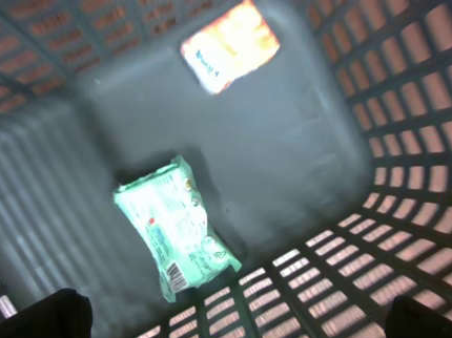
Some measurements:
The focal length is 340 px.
[request] From where this photo was taken, how far away is the mint packet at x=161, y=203? No need to be exact. Reply in plain English.
[reply] 11 inches.
[request] Identify whether the basket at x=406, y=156 is left or right of the gripper in the image. Reply in plain English.
[reply] Hmm, right.
[request] Would the tool's pointing direction hit within 2 inches of the mint packet? Write 1 for yes and 0 for no.
[reply] 0
[request] What's the distance to the basket from the camera position? No need to be exact. Reply in plain English.
[reply] Roughly 11 inches.
